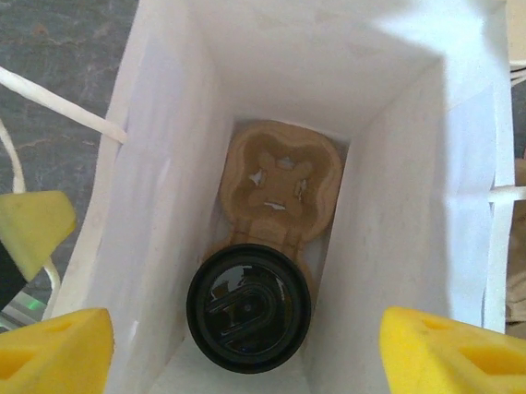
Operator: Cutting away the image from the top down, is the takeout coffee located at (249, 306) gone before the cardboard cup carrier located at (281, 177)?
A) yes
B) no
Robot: B) no
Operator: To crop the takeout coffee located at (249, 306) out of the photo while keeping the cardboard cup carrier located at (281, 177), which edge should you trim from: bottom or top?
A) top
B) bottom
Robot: B) bottom
